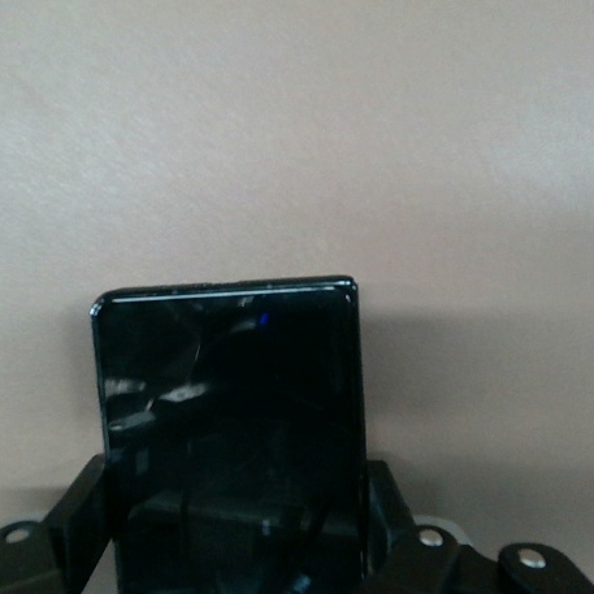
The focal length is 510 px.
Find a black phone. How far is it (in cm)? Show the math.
Location: (229, 382)
Edges: (106, 447), (364, 433)
Size in pixels = sqrt((364 - 106)^2 + (447 - 433)^2) = 258 px
Real size: about 6.7 cm
Depth = focal length * real size / size in pixels = 510 * 6.7 / 258 = 13.2 cm
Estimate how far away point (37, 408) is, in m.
0.148
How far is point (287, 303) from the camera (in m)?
0.125
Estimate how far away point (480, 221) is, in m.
0.152
